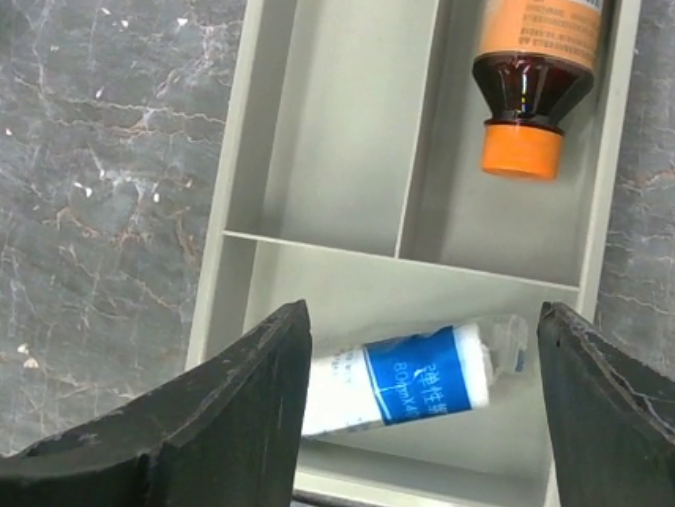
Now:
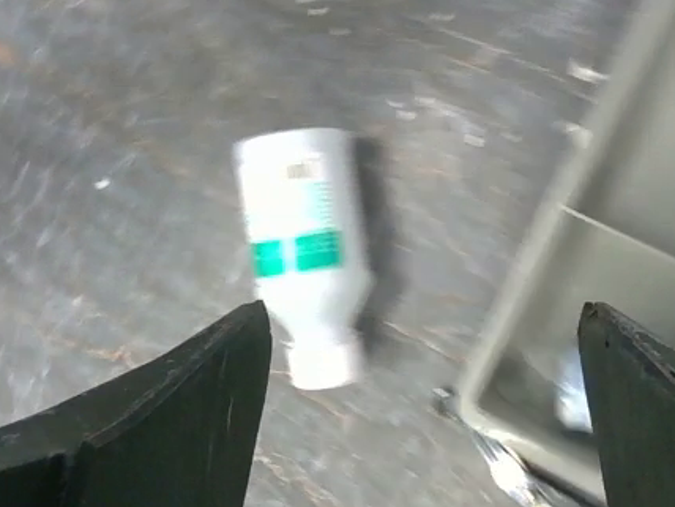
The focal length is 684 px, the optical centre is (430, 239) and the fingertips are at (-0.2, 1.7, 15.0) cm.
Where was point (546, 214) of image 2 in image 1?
[205, 242]
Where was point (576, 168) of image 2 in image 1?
[220, 192]
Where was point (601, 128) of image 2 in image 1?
[228, 149]
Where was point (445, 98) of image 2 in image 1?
[121, 166]
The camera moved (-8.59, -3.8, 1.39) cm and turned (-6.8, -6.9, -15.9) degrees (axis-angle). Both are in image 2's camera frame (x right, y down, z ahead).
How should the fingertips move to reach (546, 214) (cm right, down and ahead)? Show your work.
In image 1: (205, 242)
Lens distortion: small
Corrected for the turn = (205, 242) rotated by (6.8, 6.9, 15.9) degrees = (309, 113)
Shift in x = 309 - 546 = -237 px
Pixels from centre = 309 - 430 = -121 px
Depth = (focal length * move right - pixels from centre * move ahead) / shift = (684 * (-8.59) - (-121) * 1.39) / (-237) = (-5875.56 - (-168.19)) / (-237) = -5707.37 / (-237) = 24.1 cm
Right of the camera = (x - centre x) * depth / focal length = (546 - 430) * 24.1 / 684 = 4.1 cm
Down from the camera = (y - centre y) * depth / focal length = (214 - 239) * 24.1 / 684 = -0.9 cm
Offset = (right, down, depth) - fingertips = (4.1, -0.9, 24.1) - (-0.2, 1.7, 15.0) = (4.3, -2.6, 9.1) cm
If I closed now, would that point be between the fingertips? no
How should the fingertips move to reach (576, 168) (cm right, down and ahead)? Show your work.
In image 1: (220, 192)
Lens distortion: small
Corrected for the turn = (220, 192) rotated by (6.8, 6.9, 15.9) degrees = (335, 68)
Shift in x = 335 - 576 = -241 px
Pixels from centre = 335 - 430 = -95 px
Depth = (focal length * move right - pixels from centre * move ahead) / shift = (684 * (-8.59) - (-95) * 1.39) / (-241) = (-5875.56 - (-132.05)) / (-241) = -5743.51 / (-241) = 23.8 cm
Right of the camera = (x - centre x) * depth / focal length = (576 - 430) * 23.8 / 684 = 5.1 cm
Down from the camera = (y - centre y) * depth / focal length = (168 - 239) * 23.8 / 684 = -2.5 cm
Offset = (right, down, depth) - fingertips = (5.1, -2.5, 23.8) - (-0.2, 1.7, 15.0) = (5.3, -4.2, 8.8) cm
If I closed now, would that point be between the fingertips? no
